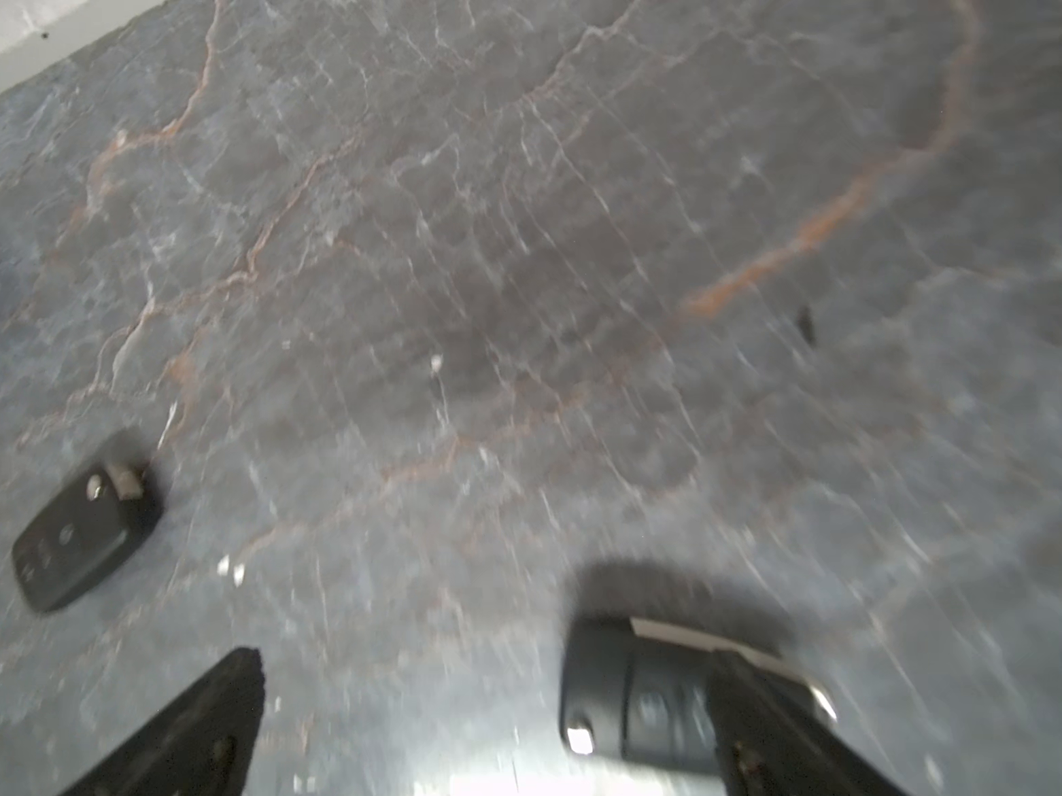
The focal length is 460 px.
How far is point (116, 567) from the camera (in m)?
0.176
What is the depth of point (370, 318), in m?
0.158
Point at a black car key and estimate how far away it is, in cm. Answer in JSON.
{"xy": [100, 516], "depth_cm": 16.4}
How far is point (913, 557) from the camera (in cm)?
12.2
